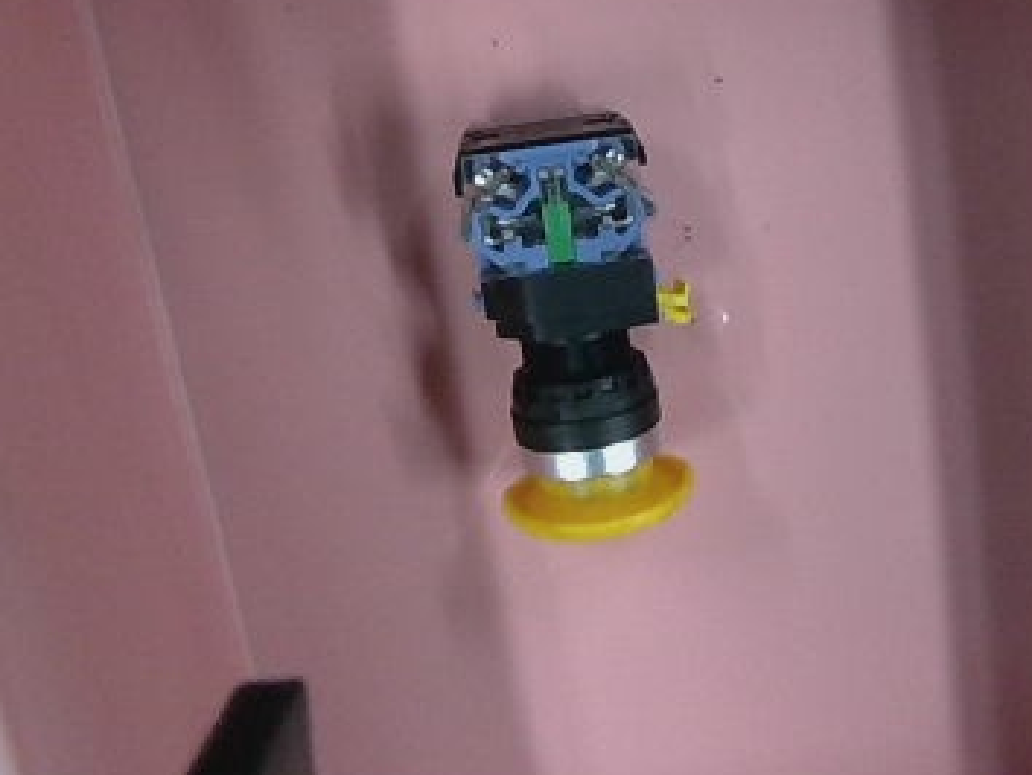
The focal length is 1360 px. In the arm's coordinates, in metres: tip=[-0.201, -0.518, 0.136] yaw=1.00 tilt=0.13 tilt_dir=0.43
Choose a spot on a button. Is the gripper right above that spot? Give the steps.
Button: at (569, 333)
Going straight down, the gripper lands at: (622, 434)
Gap right in the picture ~ -0.009 m
Gap up in the picture ~ 0.021 m
Picture right, in the arm's axes = (cos(yaw), sin(yaw)) = (cos(1.00), sin(1.00)) = (0.540, 0.841)
Picture up, in the arm's axes = (-sin(yaw), cos(yaw)) = (-0.841, 0.540)
Move = gap right * picture right + gap up * picture up = -0.009 * (0.540, 0.841) + 0.021 * (-0.841, 0.540) = (-0.023, 0.004) m
New position = tip + move = (-0.201, -0.518) + (-0.023, 0.004) = (-0.224, -0.514) m
Distance to move = sqrt((-0.023)**2 + 0.004**2) = 0.023 m
Lined up (within 0.02 m)? 0.023 >= 0.02, so no
